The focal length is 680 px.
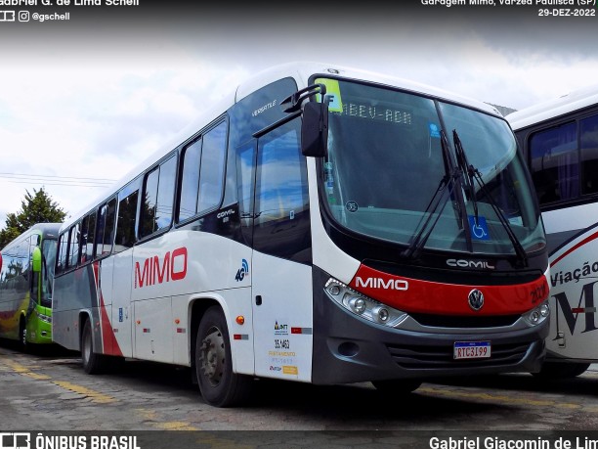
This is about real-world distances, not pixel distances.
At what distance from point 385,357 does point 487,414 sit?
66.1 inches

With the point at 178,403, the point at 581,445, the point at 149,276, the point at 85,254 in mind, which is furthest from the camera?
the point at 85,254

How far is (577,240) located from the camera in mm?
7575

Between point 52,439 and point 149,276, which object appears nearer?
point 52,439

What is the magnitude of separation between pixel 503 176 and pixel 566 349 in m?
2.39

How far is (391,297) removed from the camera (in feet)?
17.6

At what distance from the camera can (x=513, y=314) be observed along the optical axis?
19.6 ft

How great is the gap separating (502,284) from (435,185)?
3.39 ft

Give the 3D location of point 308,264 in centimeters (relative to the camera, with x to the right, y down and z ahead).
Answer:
(8, 33, 556)

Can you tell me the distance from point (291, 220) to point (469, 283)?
1584mm

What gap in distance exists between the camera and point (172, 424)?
20.5 feet

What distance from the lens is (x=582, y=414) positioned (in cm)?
631

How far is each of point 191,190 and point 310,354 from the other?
335 centimetres

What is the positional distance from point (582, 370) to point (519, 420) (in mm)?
3379

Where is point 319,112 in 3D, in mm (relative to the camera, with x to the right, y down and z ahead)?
(159, -893, 5440)

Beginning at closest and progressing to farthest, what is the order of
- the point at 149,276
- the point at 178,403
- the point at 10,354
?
the point at 178,403 < the point at 149,276 < the point at 10,354

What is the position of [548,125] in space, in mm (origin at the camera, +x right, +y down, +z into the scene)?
(3018, -1193, 8252)

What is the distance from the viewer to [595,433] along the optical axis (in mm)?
5307

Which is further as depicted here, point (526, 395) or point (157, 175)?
point (157, 175)

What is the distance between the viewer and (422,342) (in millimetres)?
5410

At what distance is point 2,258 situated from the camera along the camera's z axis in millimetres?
22487

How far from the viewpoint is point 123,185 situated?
447 inches

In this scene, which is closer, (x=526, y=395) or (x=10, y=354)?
(x=526, y=395)
